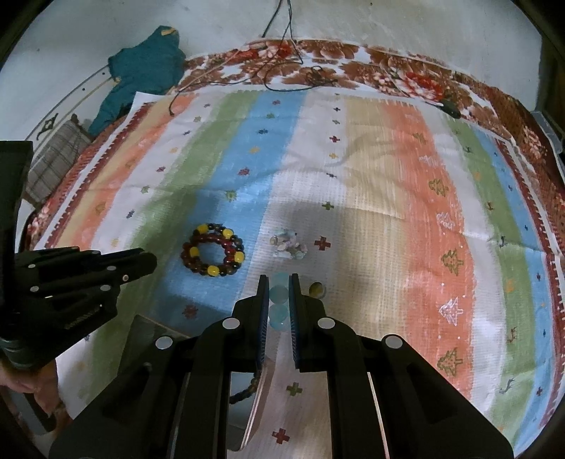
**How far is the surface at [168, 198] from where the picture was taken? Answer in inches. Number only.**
13.1

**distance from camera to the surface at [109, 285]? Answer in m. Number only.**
0.096

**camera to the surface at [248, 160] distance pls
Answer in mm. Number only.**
363

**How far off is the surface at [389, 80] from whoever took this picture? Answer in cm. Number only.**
49.9

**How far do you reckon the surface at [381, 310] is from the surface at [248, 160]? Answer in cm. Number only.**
31.0

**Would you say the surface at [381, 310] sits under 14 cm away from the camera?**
no

